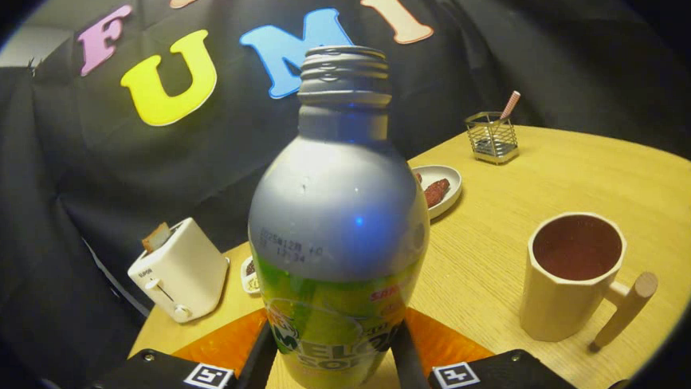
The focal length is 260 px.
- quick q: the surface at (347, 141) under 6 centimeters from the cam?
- Nope.
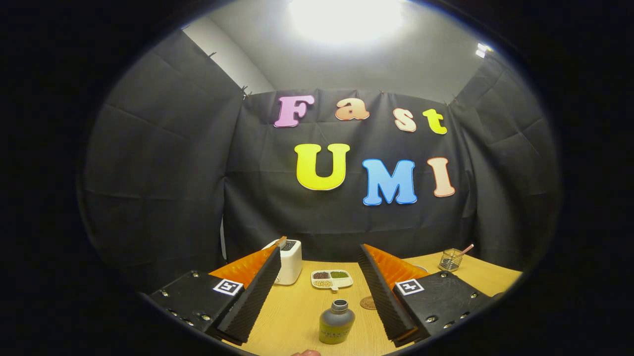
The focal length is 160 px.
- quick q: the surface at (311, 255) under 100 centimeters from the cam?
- Yep.
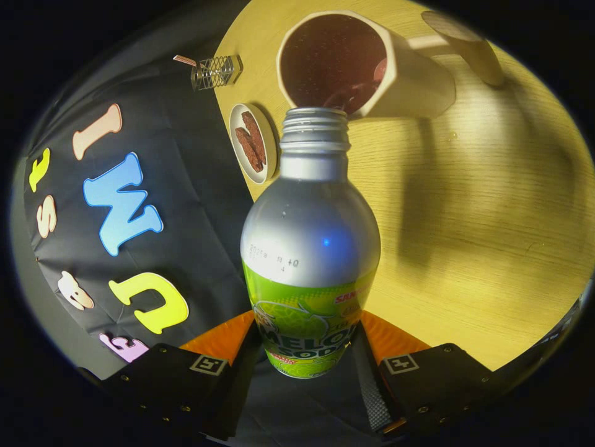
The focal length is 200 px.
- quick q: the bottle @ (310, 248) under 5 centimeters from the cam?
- Nope.
